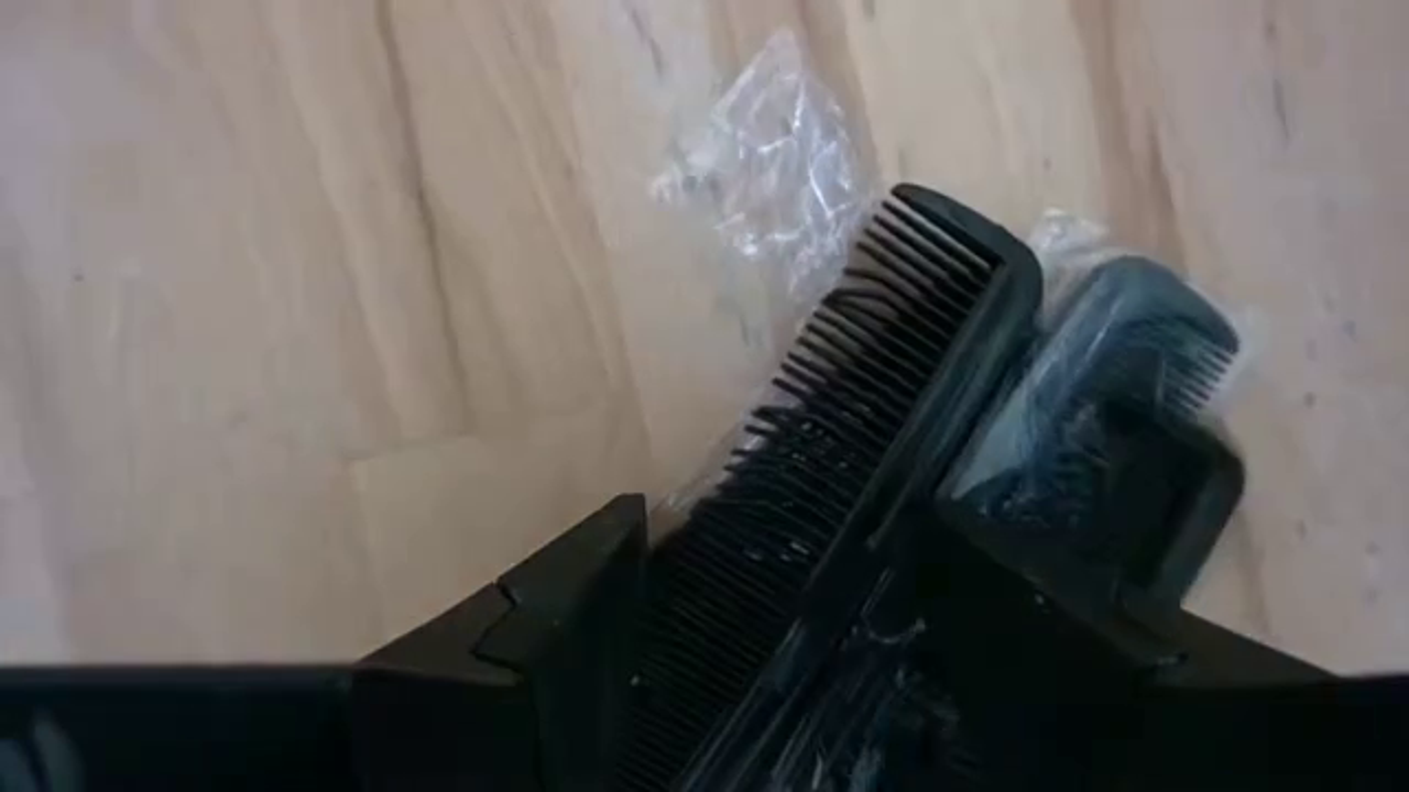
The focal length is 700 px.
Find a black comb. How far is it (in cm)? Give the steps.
Pixel: (760, 575)
Edge pixels: (734, 458), (883, 556)
Apparent size = sqrt((883 - 734)^2 + (556 - 458)^2) = 178 px
Real size ≈ 2.8 cm
Distance from the camera = focal length * real size / apparent size = 700 * 2.8 / 178 = 11.0 cm
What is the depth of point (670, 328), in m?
0.121
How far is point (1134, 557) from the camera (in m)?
0.110
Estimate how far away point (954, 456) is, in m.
0.108
